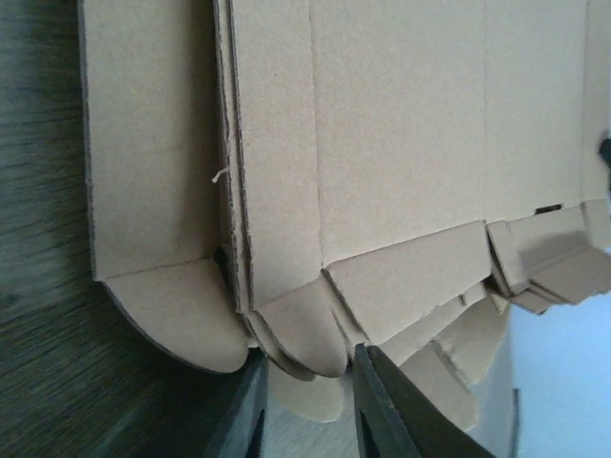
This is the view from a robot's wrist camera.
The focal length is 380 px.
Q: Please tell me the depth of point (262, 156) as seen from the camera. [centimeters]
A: about 8.1 cm
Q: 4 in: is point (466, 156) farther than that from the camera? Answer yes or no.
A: yes
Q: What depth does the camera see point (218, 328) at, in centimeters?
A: about 7.9 cm
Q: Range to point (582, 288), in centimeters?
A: about 21.0 cm
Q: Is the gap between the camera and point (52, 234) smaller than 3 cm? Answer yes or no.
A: no
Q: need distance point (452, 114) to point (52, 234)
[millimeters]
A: about 149 mm
